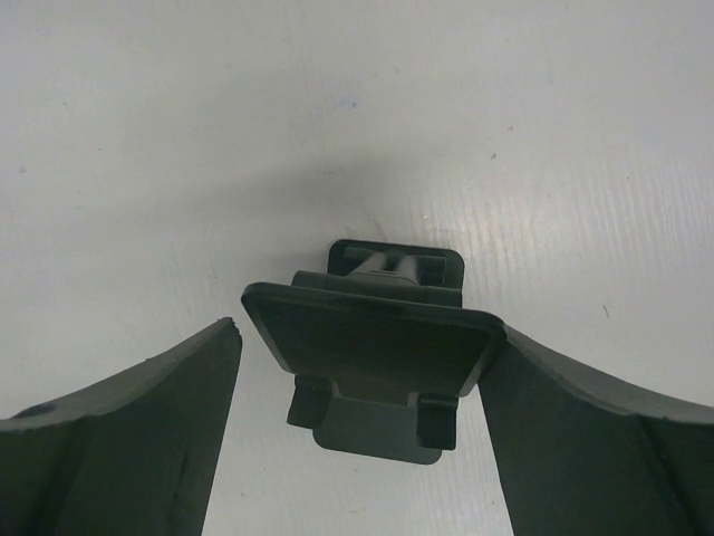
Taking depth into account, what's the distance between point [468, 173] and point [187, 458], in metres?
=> 0.185
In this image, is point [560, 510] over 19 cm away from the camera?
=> No.
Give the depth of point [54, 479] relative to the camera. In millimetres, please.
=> 60
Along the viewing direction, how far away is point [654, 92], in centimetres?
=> 22.1
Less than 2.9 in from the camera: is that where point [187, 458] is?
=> No.
